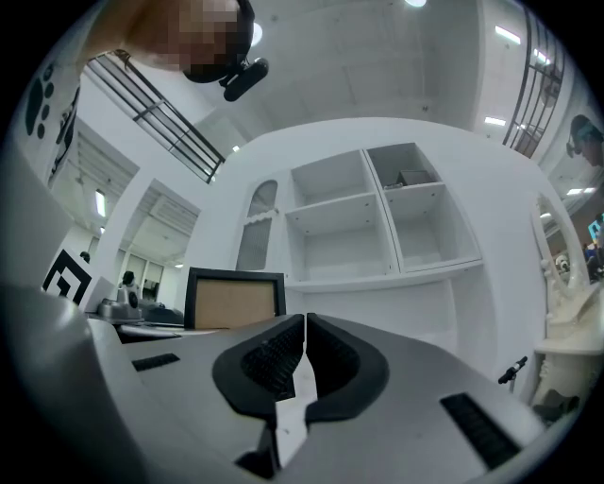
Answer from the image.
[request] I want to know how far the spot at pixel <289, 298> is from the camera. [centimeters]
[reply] 56.4
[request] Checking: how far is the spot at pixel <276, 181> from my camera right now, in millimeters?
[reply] 780
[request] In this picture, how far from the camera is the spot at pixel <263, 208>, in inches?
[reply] 28.7
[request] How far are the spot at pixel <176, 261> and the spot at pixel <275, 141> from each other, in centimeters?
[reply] 475.4
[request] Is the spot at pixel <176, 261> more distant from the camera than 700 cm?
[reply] no
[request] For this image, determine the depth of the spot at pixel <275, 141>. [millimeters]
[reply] 1823
